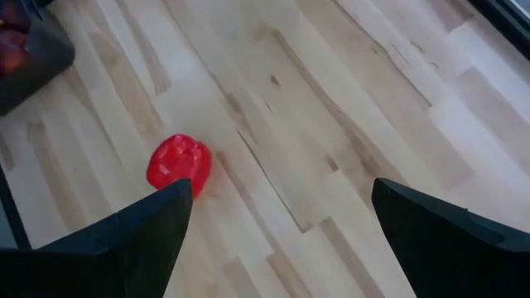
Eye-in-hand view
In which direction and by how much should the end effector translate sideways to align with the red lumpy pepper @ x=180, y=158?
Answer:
Left: 11.1 cm
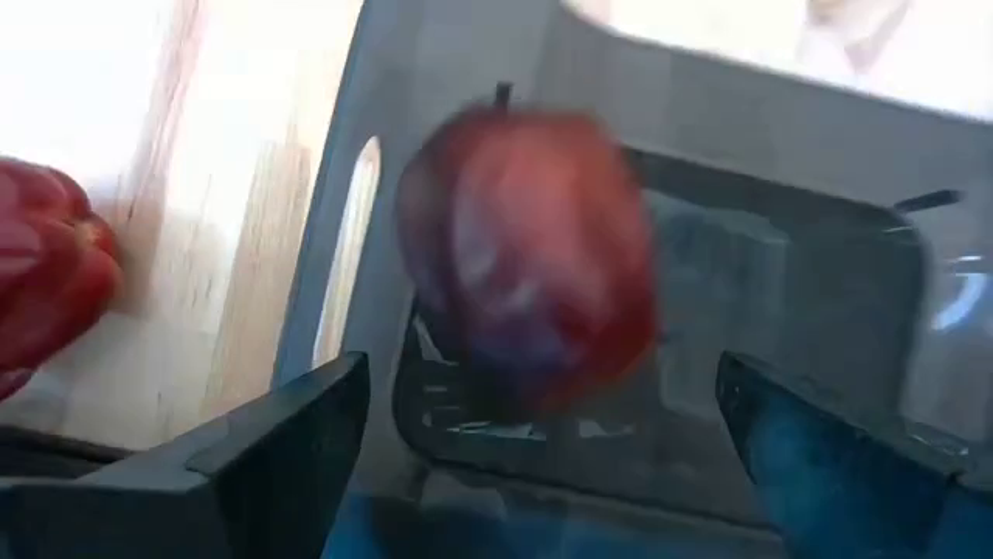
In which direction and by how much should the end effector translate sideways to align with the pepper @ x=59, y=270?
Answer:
Left: 13.6 cm
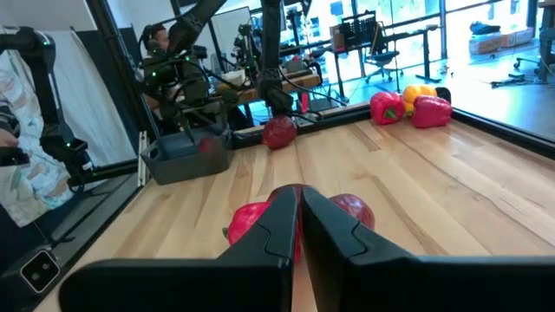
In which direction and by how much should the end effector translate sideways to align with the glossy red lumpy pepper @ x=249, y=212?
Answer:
Left: 4.4 cm
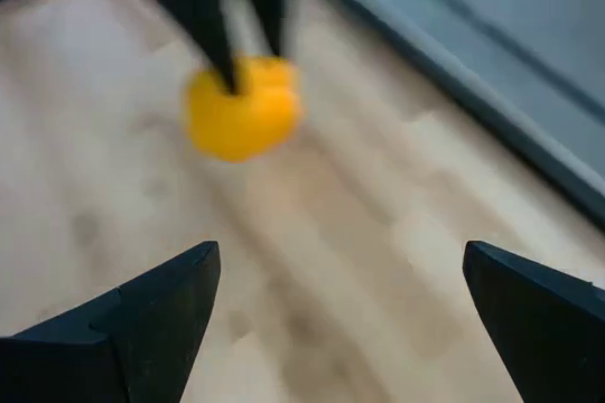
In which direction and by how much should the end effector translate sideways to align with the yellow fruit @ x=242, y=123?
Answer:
Left: 6.0 cm
